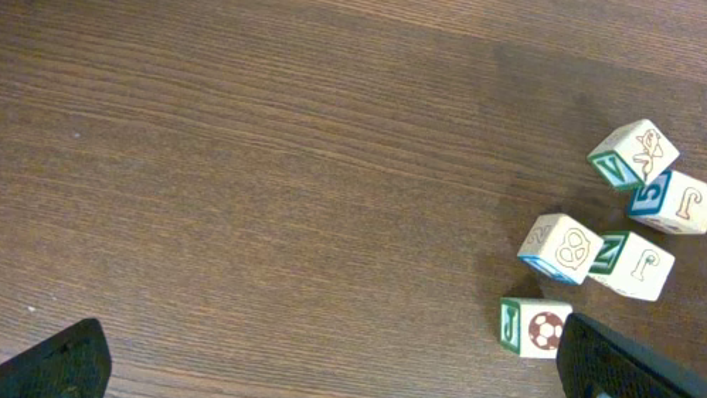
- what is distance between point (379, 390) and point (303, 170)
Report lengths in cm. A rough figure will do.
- Just about 14 cm.
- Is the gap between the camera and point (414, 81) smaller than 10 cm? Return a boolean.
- false
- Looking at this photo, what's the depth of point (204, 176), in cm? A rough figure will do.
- 29 cm.
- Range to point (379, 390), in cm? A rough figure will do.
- The camera is 28 cm from point (379, 390).
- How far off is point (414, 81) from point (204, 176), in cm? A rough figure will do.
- I get 15 cm.
